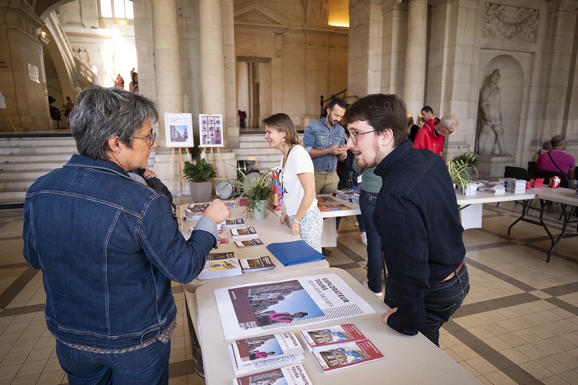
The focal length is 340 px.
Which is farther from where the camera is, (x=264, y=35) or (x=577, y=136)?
(x=264, y=35)

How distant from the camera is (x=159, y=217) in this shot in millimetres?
1096

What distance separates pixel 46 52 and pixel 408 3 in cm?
1860

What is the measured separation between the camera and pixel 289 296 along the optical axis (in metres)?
1.55

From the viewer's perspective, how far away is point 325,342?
121cm

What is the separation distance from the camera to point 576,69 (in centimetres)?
996

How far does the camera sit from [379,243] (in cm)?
323

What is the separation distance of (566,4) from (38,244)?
13.4 meters

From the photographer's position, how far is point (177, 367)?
8.02 ft

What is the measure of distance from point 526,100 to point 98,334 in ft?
40.7

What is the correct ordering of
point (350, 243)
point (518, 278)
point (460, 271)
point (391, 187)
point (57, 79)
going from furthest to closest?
point (57, 79) > point (350, 243) > point (518, 278) > point (460, 271) > point (391, 187)

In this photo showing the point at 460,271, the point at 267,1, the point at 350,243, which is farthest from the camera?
the point at 267,1

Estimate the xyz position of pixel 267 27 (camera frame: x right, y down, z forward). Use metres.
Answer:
(-0.89, -6.72, 13.64)

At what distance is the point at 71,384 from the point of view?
130 cm

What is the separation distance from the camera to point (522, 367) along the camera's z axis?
7.80 feet

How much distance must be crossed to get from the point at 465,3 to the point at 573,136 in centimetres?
543

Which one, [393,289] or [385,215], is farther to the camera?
[393,289]

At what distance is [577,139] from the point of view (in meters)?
10.2

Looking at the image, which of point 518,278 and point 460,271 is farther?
point 518,278

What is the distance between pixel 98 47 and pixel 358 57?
19.2m

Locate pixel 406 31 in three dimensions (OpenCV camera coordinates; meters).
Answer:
(3.29, -4.52, 9.42)

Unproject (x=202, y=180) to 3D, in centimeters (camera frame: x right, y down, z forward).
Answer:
(-184, -26, 711)

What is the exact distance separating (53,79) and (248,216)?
22.5 meters
